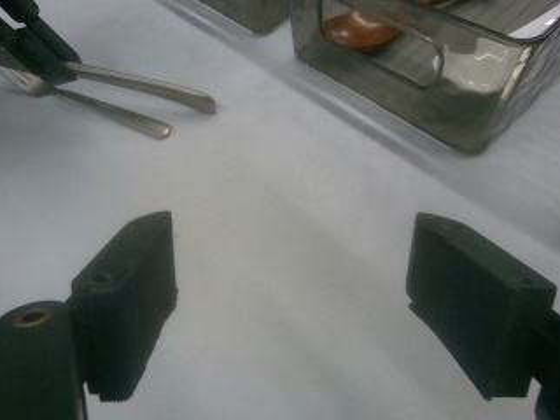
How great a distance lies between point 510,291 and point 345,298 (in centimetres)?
12.6

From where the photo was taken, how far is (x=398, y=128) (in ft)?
0.792

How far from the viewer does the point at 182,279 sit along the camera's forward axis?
20.8 cm

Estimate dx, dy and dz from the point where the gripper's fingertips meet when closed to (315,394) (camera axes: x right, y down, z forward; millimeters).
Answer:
(14, 77, 59)

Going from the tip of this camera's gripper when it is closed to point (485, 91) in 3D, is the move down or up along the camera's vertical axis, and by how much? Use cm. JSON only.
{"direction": "up", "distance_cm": 6.3}

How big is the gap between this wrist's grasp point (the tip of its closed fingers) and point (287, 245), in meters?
0.099

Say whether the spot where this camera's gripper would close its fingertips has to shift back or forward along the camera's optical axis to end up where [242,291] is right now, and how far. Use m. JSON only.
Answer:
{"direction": "forward", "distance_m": 0.088}

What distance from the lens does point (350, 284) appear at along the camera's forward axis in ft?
0.642

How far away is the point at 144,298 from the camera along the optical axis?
7.5 centimetres

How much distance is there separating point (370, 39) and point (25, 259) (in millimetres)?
266

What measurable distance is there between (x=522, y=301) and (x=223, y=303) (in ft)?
0.498

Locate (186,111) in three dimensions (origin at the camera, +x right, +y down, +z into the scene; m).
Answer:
(-0.069, -0.072, 0.275)

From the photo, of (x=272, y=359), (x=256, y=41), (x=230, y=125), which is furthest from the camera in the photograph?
(x=256, y=41)

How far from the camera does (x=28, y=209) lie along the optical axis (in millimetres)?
247

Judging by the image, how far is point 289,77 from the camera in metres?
0.278

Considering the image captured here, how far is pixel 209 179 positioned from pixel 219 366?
0.113 meters

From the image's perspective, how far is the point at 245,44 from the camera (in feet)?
0.996

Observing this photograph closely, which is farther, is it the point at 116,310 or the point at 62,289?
the point at 62,289

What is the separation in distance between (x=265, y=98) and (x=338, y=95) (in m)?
0.051

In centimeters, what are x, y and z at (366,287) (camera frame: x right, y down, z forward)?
(4.3, 3.9, 19.4)

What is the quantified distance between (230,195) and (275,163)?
35 mm

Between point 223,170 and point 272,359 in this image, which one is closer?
point 272,359

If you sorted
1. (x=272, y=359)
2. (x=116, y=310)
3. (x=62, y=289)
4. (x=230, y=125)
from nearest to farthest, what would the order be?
(x=116, y=310) → (x=272, y=359) → (x=62, y=289) → (x=230, y=125)

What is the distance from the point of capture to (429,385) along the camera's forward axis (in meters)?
0.169

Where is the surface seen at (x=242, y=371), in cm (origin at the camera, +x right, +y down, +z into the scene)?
(-1.8, 7.7, 18.0)

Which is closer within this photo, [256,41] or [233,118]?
[233,118]

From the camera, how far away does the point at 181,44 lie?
0.315 m
